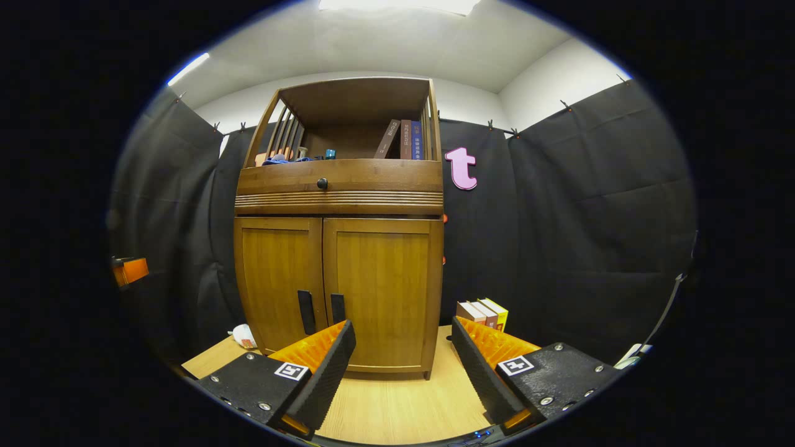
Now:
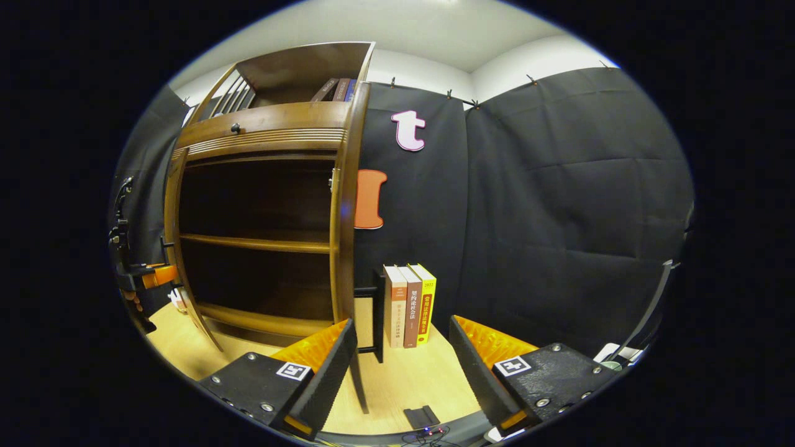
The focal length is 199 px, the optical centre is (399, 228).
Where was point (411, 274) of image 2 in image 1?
[485, 309]
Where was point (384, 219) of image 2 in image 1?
[447, 258]
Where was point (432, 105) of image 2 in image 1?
[478, 139]
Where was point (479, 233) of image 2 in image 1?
[532, 263]
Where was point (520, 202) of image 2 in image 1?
[568, 233]
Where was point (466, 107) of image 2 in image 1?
[507, 136]
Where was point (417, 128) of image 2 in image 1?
[469, 165]
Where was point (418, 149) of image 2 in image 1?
[472, 187]
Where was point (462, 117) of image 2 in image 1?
[506, 149]
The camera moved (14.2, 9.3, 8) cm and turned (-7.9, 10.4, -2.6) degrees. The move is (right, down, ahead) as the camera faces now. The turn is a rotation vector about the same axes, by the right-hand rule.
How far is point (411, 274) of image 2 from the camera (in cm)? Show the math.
Same point in image 1: (485, 309)
Lens distortion: too large to triangulate
Depth by eye ≈ 59.1 cm
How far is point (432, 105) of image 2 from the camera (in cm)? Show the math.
Same point in image 1: (478, 139)
Lens distortion: too large to triangulate
Depth by eye ≈ 106.8 cm
